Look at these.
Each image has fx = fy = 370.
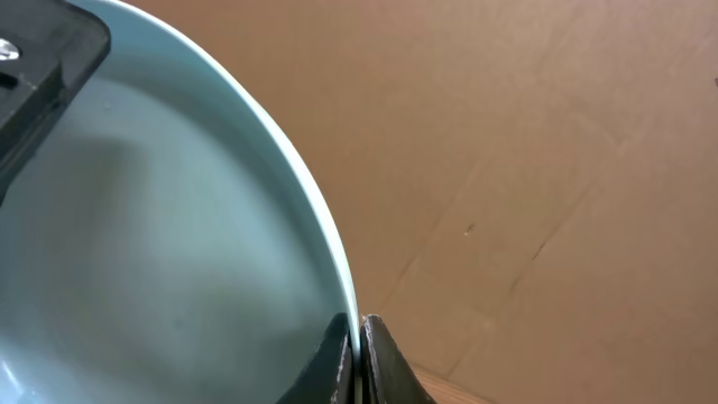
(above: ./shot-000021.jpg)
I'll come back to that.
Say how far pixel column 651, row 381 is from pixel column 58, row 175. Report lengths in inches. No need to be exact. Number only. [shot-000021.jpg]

28

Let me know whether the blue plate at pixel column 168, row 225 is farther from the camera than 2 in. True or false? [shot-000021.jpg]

true

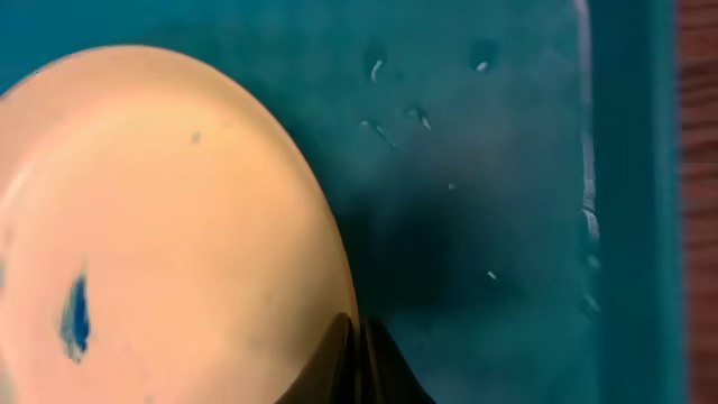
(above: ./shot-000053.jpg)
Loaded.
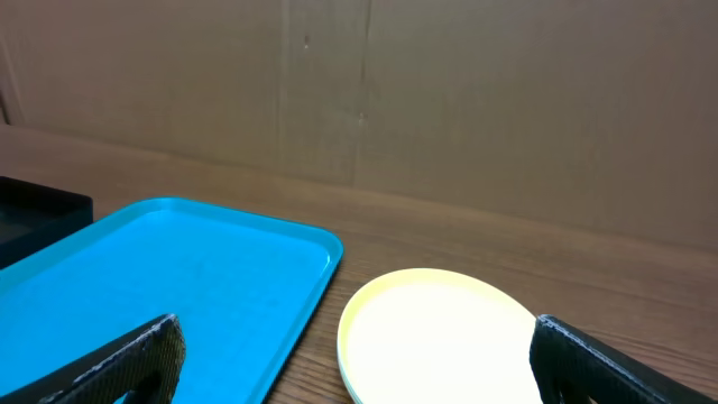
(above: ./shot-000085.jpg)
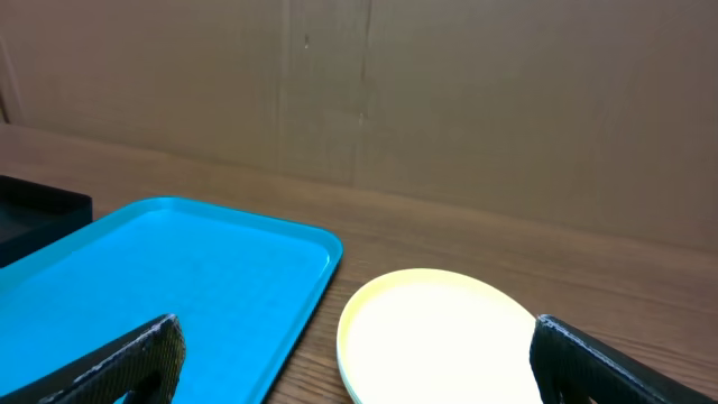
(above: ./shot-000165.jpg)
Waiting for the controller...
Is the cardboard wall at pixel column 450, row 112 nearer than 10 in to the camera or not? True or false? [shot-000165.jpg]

false

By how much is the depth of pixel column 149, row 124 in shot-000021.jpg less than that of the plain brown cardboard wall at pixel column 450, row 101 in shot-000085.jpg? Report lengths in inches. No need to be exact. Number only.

18

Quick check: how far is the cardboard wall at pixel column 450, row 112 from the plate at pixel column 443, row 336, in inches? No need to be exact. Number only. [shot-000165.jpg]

14

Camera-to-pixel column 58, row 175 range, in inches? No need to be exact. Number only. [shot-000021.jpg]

5

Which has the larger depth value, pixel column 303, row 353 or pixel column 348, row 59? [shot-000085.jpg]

pixel column 348, row 59

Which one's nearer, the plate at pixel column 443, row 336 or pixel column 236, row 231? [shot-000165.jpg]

plate at pixel column 443, row 336

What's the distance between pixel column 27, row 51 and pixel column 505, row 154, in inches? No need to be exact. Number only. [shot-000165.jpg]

37

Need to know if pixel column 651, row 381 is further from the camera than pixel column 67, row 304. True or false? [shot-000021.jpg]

true

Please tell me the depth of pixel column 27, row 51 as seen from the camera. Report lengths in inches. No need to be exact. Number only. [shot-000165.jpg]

29

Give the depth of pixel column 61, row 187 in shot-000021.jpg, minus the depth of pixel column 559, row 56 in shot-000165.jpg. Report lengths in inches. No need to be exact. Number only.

-15

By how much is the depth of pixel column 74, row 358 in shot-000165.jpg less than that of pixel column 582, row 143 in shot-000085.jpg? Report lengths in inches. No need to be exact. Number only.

10

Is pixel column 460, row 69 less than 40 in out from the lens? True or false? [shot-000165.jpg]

true

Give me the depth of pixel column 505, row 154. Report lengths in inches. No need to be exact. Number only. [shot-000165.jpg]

23

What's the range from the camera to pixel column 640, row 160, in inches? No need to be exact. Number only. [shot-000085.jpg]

21

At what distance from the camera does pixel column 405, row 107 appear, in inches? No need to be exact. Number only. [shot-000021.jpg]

17

